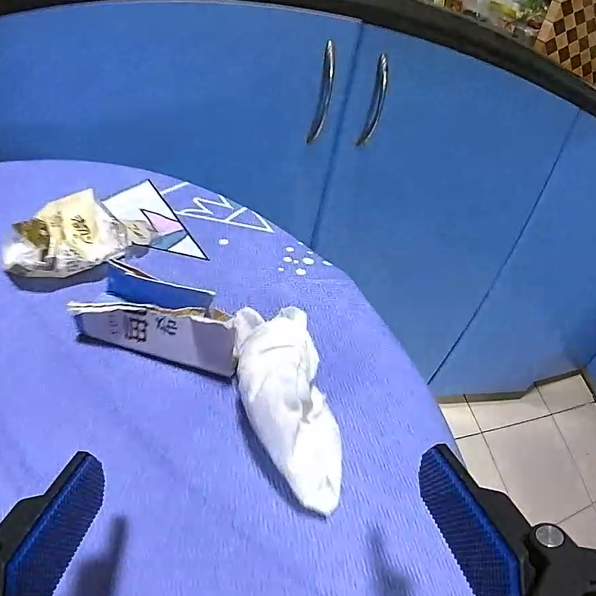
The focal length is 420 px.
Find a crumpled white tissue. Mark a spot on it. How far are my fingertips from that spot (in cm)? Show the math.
Where the fingertips would meet: at (264, 449), depth ≈ 12.9 cm
Crumpled white tissue: at (288, 404), depth ≈ 14.8 cm
Forward = object depth - fingertip depth = 14.8 - 12.9 = 1.9 cm
Right of the fingertips ≈ 0.9 cm
Down from the fingertips ≈ -1.1 cm
Total distance = sqrt(forward^2 + right^2 + down^2) = sqrt(1.9^2 + 0.9^2 + (-1.1)^2) = 2.4 cm
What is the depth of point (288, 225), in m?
0.49
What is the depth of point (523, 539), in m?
0.07
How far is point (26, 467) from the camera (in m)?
0.14
